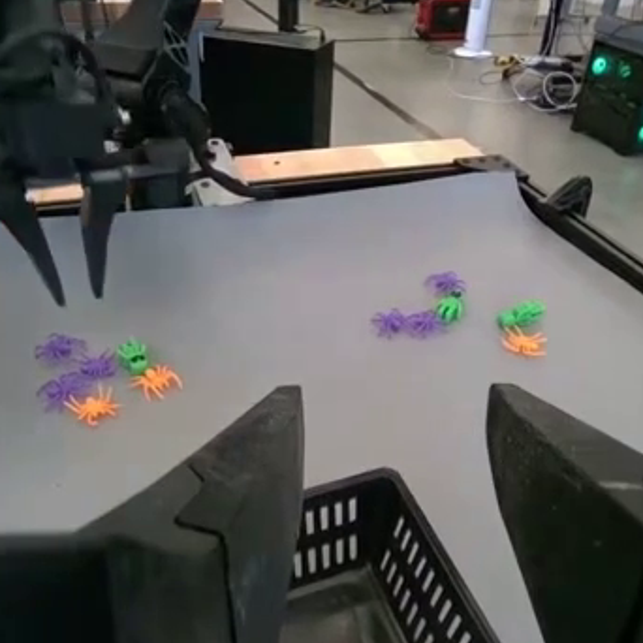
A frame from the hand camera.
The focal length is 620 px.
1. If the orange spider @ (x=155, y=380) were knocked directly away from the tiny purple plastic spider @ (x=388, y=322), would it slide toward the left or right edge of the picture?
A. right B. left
B
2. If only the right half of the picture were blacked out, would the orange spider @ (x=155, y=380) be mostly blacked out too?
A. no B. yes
A
